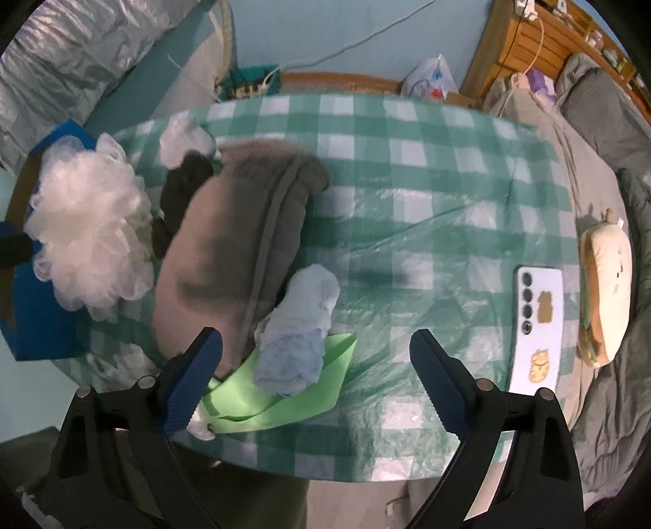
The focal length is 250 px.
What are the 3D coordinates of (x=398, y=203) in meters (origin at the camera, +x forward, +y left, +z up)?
(0.204, -0.072, 0.052)

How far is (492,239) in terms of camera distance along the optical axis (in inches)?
7.33

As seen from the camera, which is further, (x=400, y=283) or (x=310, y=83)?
(x=310, y=83)

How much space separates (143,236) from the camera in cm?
19.3

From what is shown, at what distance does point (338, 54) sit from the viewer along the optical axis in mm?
897

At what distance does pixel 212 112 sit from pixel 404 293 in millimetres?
295

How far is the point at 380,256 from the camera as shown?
0.648 ft

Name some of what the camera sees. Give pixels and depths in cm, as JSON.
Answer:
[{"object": "grey cushion", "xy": [227, 251], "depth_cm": 16.7}, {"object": "pale blue sock", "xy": [297, 333], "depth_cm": 14.7}, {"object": "green ribbon", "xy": [284, 403], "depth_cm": 16.5}]

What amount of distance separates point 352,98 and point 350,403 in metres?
0.299

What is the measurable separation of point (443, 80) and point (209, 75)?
104.7 centimetres

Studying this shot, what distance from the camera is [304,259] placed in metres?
0.204

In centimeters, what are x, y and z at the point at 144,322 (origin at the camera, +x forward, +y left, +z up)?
(20.9, 17.4, -6.1)

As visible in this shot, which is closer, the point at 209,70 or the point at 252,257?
the point at 252,257

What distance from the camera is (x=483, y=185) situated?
0.643 feet

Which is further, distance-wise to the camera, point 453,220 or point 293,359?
point 453,220

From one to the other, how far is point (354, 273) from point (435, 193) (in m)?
0.105

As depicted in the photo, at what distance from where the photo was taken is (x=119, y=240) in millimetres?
149

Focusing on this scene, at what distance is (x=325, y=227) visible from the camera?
0.207 m
